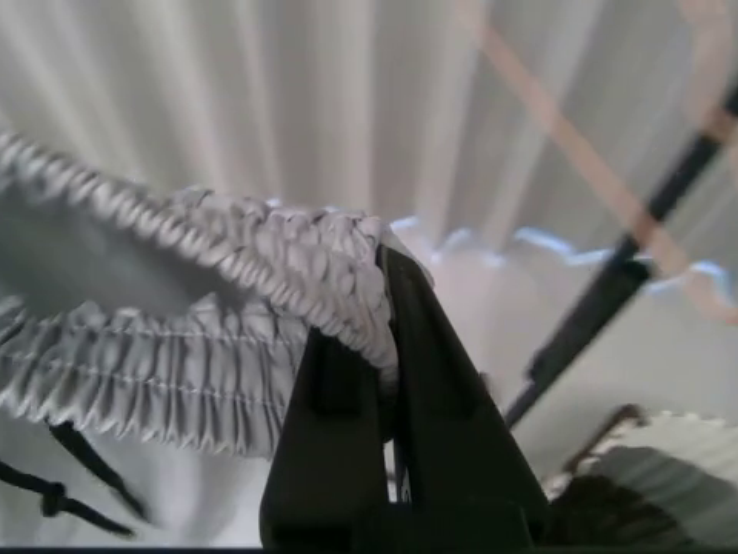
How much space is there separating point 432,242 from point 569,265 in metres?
0.360

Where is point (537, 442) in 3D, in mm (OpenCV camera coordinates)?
(365, 361, 1123)

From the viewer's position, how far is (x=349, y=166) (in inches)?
48.77

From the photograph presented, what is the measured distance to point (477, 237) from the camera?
1365 millimetres

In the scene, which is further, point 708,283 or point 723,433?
point 708,283

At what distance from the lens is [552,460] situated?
1096 millimetres

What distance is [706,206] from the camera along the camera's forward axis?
3.772 ft

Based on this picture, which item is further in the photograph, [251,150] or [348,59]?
[251,150]

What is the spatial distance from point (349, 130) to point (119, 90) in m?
0.548

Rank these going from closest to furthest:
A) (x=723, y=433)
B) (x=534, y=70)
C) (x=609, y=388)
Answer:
(x=723, y=433), (x=534, y=70), (x=609, y=388)

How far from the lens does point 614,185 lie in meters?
1.143

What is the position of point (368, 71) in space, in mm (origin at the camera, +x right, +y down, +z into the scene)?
(-5, -405, 980)

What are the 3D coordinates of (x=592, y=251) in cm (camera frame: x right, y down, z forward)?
(57.5, -6.7, 134.1)

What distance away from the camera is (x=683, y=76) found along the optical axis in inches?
35.94

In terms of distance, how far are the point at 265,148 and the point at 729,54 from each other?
945 mm

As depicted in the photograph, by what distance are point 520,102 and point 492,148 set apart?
127 mm

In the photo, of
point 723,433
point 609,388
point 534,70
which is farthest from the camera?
point 609,388

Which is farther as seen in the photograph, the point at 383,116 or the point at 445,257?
the point at 445,257

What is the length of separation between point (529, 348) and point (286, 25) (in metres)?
0.893

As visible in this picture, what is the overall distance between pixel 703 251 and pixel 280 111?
107.3cm

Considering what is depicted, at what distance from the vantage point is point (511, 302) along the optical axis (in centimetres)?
128.4

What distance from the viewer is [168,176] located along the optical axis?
132.9 centimetres

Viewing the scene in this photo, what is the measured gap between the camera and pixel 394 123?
3.577 ft
